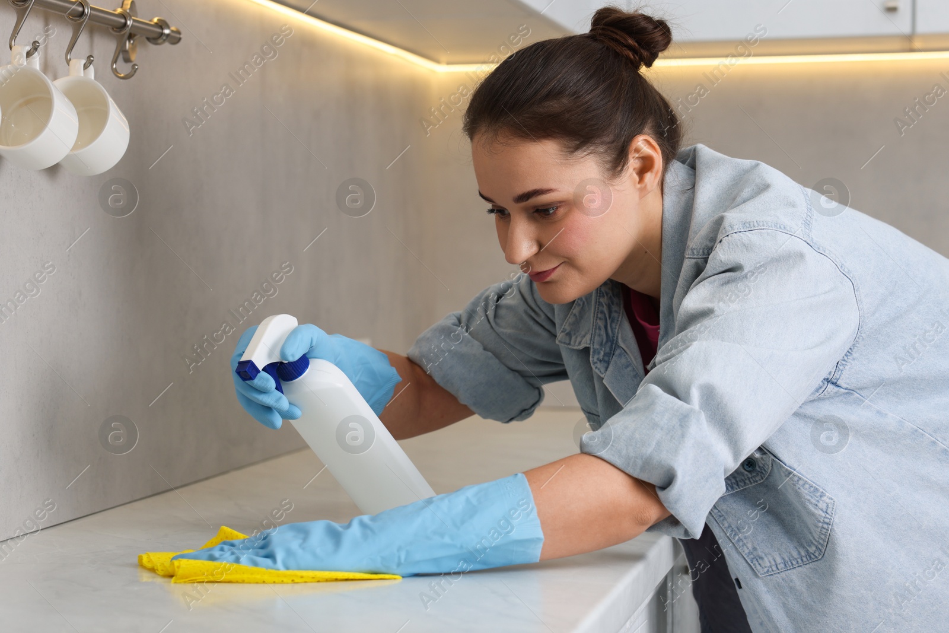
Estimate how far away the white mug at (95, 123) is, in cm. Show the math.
Edge pixels: (87, 57), (97, 174)
Physical span: about 12.6 cm
Span in the image = sqrt((97 - 87)^2 + (174 - 57)^2) = 117 px
Focal length: about 860 px
Distance from the camera = focal length * physical span / span in the image = 860 * 12.6 / 117 = 92.6 cm
